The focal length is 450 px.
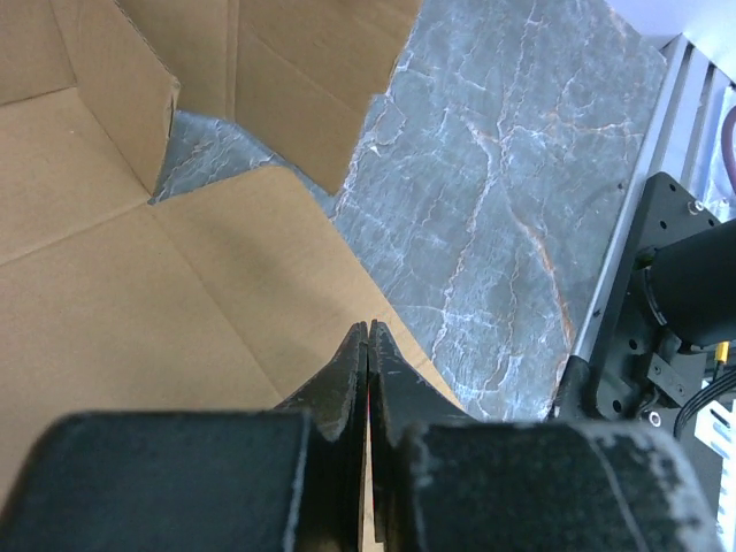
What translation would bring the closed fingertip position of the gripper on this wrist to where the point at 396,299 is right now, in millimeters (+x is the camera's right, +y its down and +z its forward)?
(12, -9, 63)

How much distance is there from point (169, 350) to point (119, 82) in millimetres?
97

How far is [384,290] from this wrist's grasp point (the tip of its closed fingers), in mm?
64

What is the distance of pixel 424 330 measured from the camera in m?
0.21

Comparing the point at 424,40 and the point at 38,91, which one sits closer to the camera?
the point at 38,91

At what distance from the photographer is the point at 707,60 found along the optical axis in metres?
0.43

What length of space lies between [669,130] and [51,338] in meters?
0.43

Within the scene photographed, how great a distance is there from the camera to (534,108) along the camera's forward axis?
303 millimetres

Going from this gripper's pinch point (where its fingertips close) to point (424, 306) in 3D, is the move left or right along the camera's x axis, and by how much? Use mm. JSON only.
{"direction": "right", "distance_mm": 26}

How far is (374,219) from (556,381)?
12.6 centimetres

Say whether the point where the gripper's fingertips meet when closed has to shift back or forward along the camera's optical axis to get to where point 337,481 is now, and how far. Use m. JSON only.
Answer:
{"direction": "back", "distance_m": 0.099}

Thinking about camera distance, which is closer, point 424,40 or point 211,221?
point 211,221

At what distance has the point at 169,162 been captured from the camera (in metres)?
0.19

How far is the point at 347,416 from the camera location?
77 mm

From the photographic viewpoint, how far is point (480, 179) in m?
0.26

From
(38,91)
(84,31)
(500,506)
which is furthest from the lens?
(38,91)

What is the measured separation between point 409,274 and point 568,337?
10.0cm

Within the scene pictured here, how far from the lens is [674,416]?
0.24m

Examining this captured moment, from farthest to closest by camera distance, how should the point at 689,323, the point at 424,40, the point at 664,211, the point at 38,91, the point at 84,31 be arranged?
the point at 664,211, the point at 424,40, the point at 689,323, the point at 38,91, the point at 84,31

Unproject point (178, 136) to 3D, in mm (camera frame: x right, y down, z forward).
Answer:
(-86, -62, 197)

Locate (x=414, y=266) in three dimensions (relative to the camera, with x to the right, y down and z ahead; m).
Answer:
(0.019, -0.005, 0.223)

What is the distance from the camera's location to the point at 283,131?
7.43 inches

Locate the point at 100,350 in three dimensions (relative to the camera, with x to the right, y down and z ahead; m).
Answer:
(-0.097, 0.026, 0.158)

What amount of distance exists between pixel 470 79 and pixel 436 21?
47mm

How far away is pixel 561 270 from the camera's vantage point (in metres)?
0.26

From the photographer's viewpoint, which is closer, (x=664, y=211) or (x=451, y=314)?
(x=451, y=314)

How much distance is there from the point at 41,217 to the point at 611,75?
39.3cm
